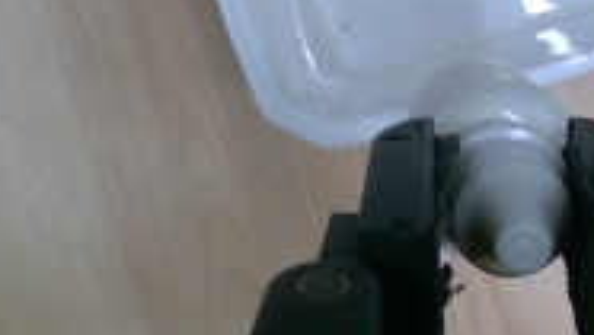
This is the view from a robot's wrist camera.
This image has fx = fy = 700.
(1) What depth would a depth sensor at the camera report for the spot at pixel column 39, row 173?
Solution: 13.2 inches
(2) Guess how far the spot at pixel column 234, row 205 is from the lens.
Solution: 12.8 inches
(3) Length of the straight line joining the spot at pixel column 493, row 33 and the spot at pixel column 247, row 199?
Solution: 5.2 inches
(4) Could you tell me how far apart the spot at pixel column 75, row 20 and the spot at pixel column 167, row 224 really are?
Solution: 3.8 inches
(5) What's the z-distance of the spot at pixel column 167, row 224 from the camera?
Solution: 13.1 inches
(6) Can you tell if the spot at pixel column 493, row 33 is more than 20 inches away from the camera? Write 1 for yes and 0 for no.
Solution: 0
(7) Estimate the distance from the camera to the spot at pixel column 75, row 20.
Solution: 12.5 inches
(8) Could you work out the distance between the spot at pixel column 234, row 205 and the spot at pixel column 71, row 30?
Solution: 4.0 inches
